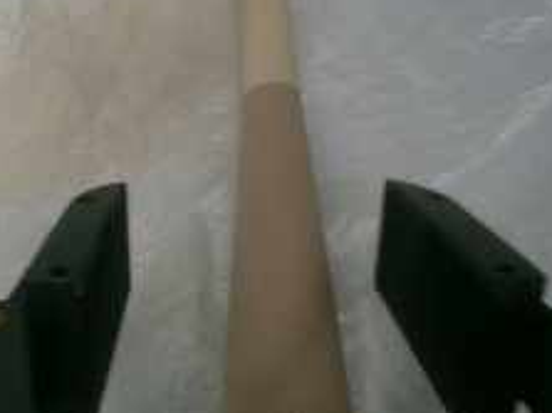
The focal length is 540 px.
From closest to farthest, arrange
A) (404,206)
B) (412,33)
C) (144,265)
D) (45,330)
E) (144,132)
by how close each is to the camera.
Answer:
(45,330)
(404,206)
(144,265)
(144,132)
(412,33)

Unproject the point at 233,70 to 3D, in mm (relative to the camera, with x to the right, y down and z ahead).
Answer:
(-12, -39, 155)

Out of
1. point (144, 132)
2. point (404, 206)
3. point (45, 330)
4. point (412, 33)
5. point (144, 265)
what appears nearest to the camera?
point (45, 330)

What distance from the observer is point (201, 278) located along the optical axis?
4.65 inches

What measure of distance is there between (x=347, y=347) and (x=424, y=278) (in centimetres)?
1.8

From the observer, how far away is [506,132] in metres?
0.146

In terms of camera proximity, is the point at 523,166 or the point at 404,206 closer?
the point at 404,206

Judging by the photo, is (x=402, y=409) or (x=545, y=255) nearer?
(x=402, y=409)

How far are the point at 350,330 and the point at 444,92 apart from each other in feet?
0.276

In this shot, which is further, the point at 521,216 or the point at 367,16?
the point at 367,16

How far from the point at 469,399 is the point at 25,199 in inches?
4.05

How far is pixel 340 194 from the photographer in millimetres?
132

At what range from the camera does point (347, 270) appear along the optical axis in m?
0.100

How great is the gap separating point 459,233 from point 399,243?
0.041ft

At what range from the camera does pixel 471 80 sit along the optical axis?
0.155m

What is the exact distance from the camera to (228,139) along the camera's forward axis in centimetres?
14.0

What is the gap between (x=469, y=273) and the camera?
0.259 feet

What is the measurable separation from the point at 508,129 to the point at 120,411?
0.380 ft

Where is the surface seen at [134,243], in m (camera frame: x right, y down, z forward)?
(-0.033, 0.009, 0.122)

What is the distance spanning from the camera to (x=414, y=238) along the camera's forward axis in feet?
0.302

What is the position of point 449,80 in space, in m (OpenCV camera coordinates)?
(0.047, -0.035, 0.155)

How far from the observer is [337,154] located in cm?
13.9

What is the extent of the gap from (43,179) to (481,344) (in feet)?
0.338
